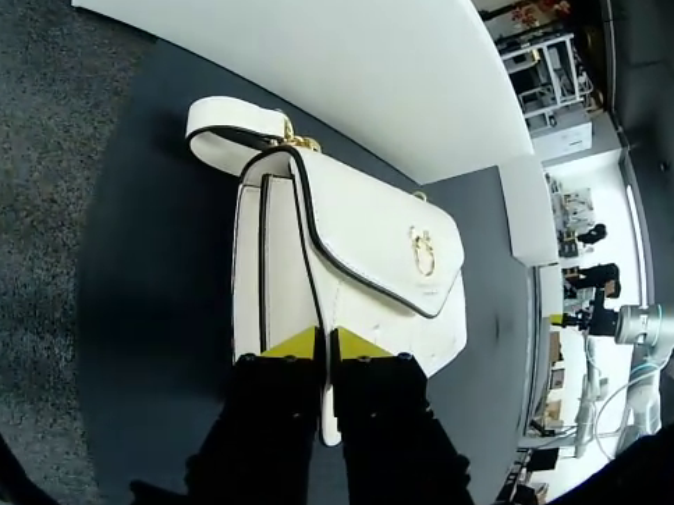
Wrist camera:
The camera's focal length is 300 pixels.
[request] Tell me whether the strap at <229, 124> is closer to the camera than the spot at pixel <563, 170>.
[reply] yep
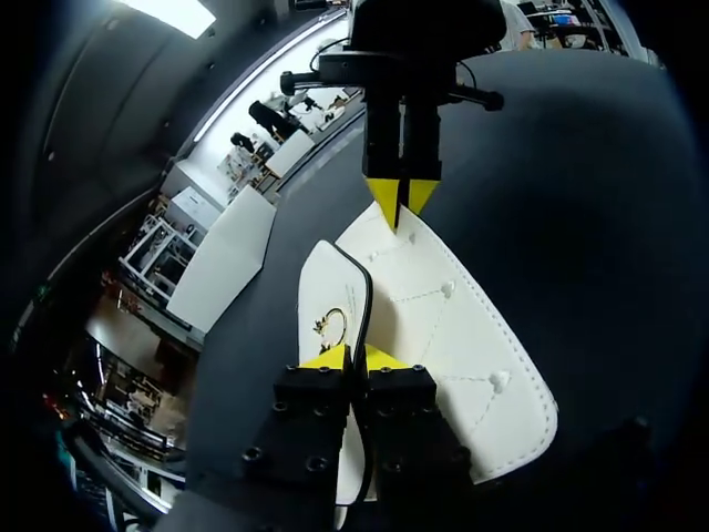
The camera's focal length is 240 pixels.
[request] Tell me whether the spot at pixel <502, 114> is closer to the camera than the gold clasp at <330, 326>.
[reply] nope
